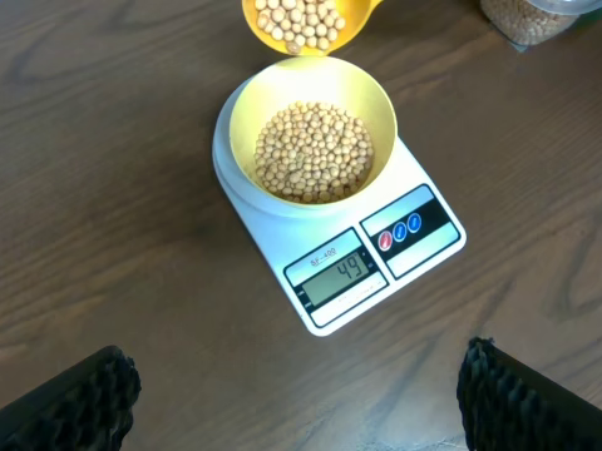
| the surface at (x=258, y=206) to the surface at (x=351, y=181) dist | 0.074 m |
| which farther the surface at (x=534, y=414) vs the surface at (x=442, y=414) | the surface at (x=442, y=414) |
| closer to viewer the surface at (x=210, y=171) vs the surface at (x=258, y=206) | the surface at (x=258, y=206) |
